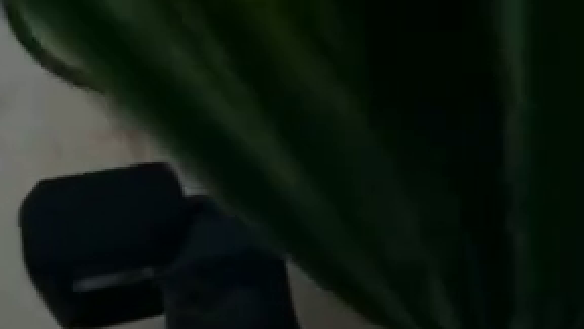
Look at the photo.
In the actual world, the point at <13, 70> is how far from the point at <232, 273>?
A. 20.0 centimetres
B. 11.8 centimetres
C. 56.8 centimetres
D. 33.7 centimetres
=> A
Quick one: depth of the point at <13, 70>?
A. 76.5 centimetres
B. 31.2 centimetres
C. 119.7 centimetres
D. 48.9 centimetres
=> B
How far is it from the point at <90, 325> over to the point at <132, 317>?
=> 1.2 centimetres
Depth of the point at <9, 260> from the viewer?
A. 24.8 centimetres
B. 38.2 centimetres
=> A
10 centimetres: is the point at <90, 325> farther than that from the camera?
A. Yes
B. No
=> A
